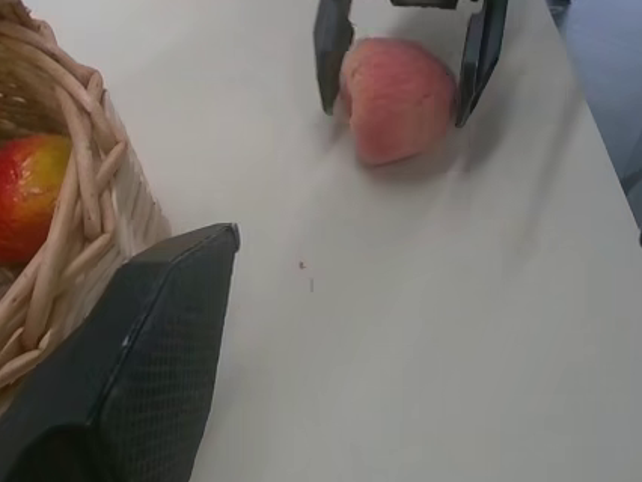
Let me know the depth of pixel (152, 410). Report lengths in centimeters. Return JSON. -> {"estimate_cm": 6.8}
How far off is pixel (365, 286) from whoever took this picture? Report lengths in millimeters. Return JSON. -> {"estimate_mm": 271}
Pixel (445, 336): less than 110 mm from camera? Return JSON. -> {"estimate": false}
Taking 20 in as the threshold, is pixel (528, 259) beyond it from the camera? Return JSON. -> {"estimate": false}
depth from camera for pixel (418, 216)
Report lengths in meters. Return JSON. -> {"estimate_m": 0.291}
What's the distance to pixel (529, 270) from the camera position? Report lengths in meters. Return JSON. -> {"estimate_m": 0.272}
